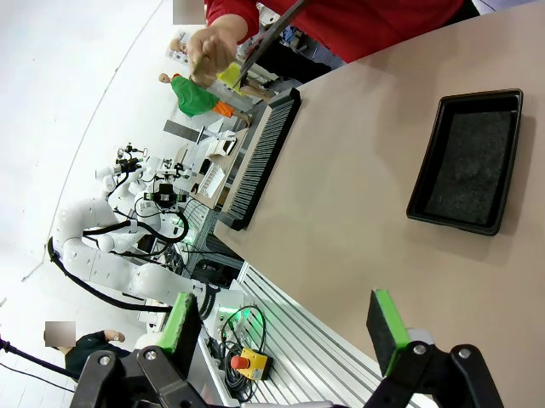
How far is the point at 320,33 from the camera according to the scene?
68.3 centimetres

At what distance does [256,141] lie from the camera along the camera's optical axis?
116.8cm

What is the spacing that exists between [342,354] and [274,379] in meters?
0.259

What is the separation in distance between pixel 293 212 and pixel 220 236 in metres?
0.475

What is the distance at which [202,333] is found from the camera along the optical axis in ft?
3.841

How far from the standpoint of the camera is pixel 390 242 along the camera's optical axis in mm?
420

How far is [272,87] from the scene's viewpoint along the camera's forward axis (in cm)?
468.8

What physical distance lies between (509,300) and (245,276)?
3.261 feet

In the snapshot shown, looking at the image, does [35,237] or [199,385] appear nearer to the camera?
[199,385]

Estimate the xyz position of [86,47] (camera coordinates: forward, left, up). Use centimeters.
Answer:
(400.9, 319.9, 278.7)

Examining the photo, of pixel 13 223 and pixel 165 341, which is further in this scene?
pixel 13 223

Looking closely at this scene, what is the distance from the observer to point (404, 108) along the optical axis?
19.47 inches

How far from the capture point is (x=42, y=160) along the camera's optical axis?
4.153 meters

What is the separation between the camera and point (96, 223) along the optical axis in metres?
0.994

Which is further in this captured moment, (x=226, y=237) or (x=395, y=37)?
(x=226, y=237)

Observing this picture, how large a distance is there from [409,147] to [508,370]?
0.360 m

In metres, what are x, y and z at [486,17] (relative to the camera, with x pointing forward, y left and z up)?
(0.359, -0.368, 0.334)
